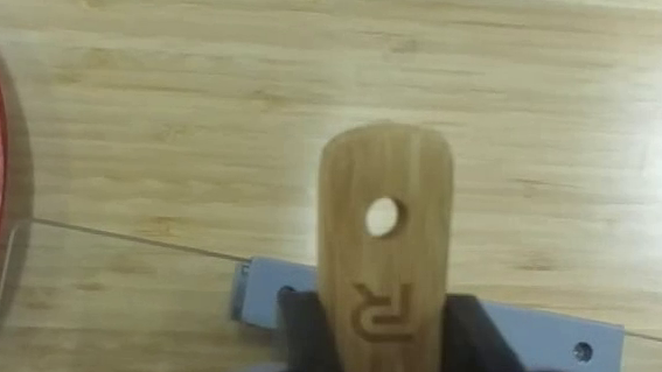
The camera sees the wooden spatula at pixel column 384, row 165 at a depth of 6.2 inches.
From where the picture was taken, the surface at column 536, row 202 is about 14.9 inches away.
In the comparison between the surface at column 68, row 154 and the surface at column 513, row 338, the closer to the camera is the surface at column 513, row 338.
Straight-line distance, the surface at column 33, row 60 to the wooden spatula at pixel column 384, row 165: 9.1 inches.
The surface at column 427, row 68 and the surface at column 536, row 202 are 2.9 inches apart.
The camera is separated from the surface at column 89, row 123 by 13.4 inches.
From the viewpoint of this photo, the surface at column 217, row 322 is 13.1 inches away.
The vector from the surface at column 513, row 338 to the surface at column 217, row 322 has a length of 4.5 inches.
